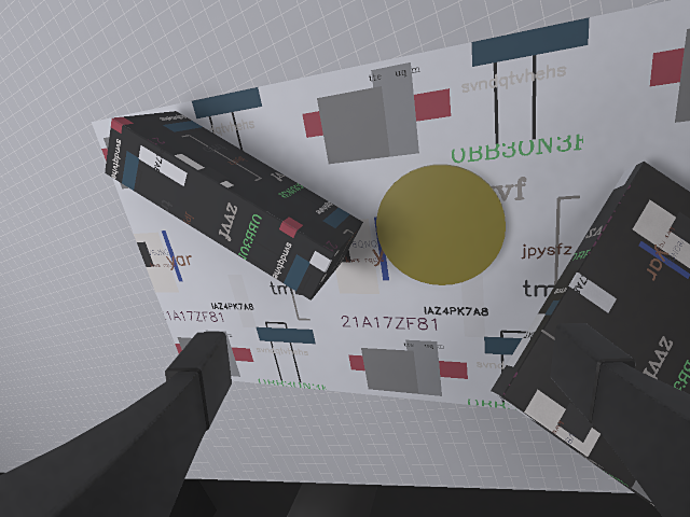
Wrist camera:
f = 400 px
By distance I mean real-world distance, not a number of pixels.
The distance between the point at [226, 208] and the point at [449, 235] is 15 cm.
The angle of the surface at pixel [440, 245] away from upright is 90°.
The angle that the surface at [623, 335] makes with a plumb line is 51°.
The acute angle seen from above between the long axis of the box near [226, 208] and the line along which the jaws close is 28°.
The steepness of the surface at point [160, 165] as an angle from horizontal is 0°.
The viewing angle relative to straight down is 30°.
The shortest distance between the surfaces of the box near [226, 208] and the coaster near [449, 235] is 1 cm.
